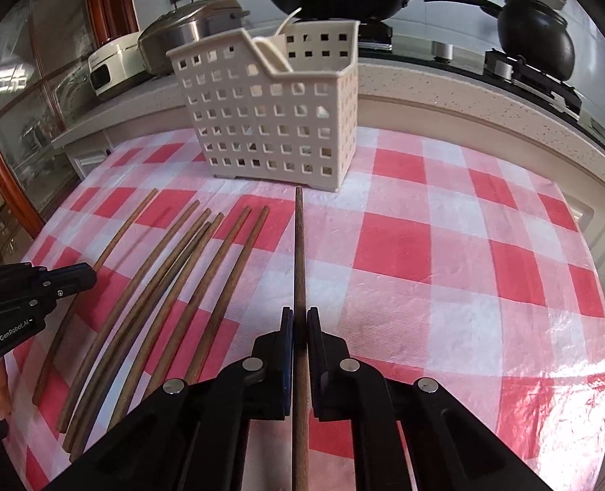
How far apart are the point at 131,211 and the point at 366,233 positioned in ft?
0.84

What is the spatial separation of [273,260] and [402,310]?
94mm

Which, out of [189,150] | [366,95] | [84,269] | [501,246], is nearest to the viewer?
[84,269]

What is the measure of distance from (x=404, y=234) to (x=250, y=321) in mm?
129

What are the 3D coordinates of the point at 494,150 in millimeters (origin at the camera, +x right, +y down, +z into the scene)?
(261, -132, 250)

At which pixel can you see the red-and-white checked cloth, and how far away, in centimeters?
[438,270], 15.9 centimeters

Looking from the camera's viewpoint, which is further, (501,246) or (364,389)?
(501,246)

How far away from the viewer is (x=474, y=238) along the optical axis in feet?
0.57

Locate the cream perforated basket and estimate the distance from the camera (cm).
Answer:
(271, 119), 18.1 cm

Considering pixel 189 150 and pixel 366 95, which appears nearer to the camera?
pixel 366 95

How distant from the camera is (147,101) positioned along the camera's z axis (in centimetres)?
32.8

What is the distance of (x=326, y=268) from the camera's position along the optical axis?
0.17 meters

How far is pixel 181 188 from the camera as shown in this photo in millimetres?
256

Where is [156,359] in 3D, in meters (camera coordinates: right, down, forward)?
(-0.095, 0.074, 0.132)

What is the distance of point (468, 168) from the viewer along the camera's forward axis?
0.24 metres

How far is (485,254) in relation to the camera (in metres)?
0.16

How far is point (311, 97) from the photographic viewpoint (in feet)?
0.51

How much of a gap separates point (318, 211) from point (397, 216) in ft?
0.22

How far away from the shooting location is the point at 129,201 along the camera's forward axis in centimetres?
25.7
